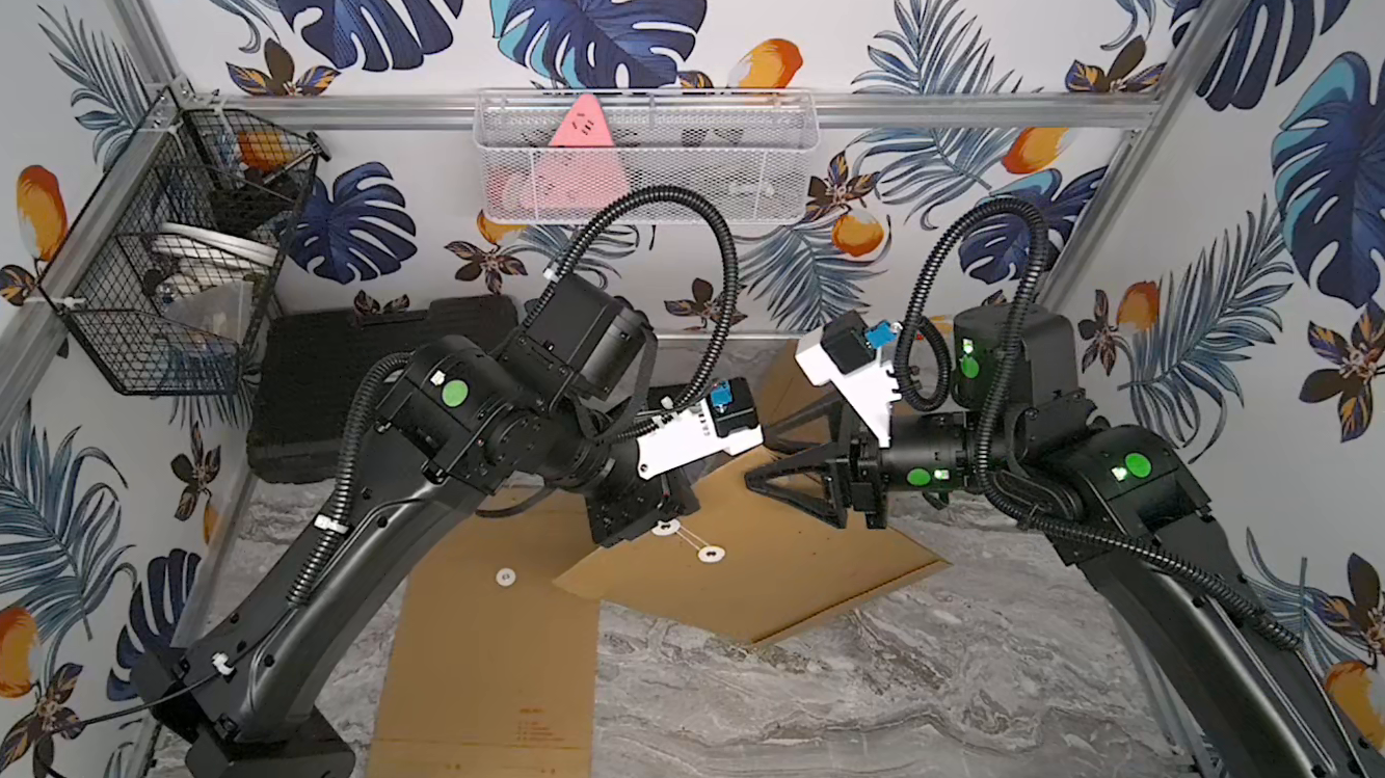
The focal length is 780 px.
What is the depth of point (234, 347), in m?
0.753
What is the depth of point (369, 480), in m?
0.423
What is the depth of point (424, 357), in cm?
43.9
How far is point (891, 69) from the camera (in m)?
0.932
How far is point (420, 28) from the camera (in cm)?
88.9
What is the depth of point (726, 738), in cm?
86.0
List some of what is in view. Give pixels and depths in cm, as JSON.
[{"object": "black wire basket", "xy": [154, 293], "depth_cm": 85.8}]
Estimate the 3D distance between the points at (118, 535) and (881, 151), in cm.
103.2
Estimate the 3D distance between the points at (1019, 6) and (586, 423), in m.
0.755
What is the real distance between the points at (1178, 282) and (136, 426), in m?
1.197
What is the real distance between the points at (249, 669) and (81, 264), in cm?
55.7
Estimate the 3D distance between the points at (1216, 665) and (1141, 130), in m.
0.805
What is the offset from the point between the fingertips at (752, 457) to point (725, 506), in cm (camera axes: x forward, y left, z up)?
1.5, 2.0, -4.1
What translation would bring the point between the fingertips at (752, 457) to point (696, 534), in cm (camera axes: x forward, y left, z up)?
4.4, 4.0, -6.8
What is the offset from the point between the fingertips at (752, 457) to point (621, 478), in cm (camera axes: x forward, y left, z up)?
-8.0, 10.5, -1.1
